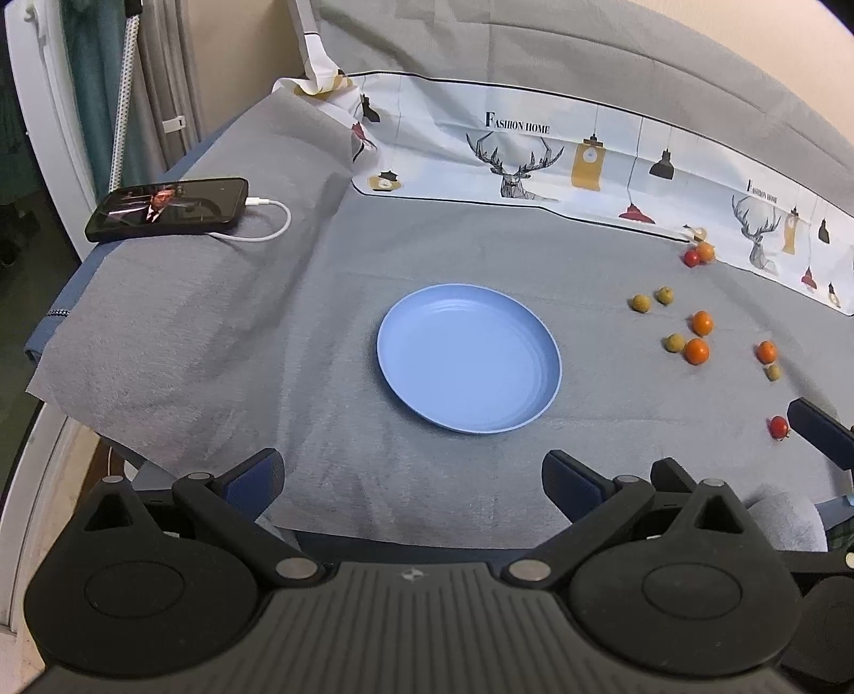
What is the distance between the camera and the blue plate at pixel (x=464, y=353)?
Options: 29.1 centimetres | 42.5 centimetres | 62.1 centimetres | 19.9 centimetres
42.5 centimetres
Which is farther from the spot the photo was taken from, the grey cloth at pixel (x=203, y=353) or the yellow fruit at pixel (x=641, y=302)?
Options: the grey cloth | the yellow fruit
the yellow fruit
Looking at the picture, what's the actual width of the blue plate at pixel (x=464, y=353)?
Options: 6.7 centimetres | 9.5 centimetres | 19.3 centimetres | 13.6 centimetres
19.3 centimetres
